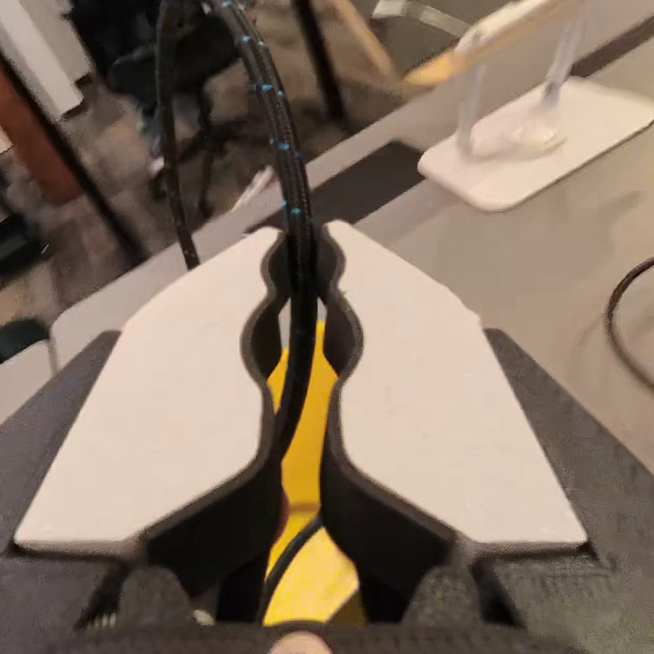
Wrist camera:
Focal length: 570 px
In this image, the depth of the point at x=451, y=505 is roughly 7 centimeters.
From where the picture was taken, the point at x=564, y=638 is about 6 centimeters away.
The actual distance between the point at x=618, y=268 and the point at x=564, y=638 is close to 50 centimeters.
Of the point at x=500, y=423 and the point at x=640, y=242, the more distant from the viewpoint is the point at x=640, y=242.
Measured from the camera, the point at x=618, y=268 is 50 centimeters away.
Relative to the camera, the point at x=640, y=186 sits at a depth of 55 centimeters.
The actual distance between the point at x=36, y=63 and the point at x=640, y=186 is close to 393 centimeters.
